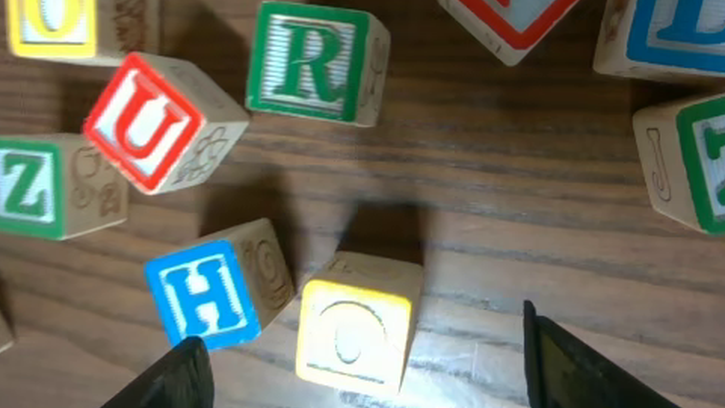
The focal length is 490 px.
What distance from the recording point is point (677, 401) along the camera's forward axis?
0.481 feet

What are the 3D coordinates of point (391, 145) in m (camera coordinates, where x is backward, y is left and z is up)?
(-0.152, -0.009, 0.018)

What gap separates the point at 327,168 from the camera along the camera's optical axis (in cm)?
15.8

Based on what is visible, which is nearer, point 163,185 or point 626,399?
point 626,399

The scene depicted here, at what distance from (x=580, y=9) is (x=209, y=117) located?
107 mm

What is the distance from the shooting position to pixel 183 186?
154 millimetres

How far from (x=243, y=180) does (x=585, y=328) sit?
0.12 m

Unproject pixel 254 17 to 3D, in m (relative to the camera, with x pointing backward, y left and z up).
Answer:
(-0.155, 0.035, 0.060)

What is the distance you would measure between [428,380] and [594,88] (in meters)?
0.10

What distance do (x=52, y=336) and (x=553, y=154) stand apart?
19.9cm

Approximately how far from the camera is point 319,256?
163 millimetres

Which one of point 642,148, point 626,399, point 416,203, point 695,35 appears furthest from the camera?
point 416,203

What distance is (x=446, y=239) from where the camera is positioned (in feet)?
0.50

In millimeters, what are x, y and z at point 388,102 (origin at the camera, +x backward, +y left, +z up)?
(-150, -8, 31)

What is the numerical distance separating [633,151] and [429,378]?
0.305ft

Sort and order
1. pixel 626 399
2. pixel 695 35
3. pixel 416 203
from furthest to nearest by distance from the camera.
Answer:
pixel 416 203, pixel 695 35, pixel 626 399

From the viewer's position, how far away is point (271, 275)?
0.15 m

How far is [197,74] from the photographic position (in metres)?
0.15

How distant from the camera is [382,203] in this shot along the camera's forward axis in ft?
0.51

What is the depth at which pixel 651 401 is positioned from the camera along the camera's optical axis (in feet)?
0.21

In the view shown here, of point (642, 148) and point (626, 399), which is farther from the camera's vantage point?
point (642, 148)

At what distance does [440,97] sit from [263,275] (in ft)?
0.25

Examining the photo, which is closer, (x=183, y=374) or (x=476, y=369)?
(x=183, y=374)
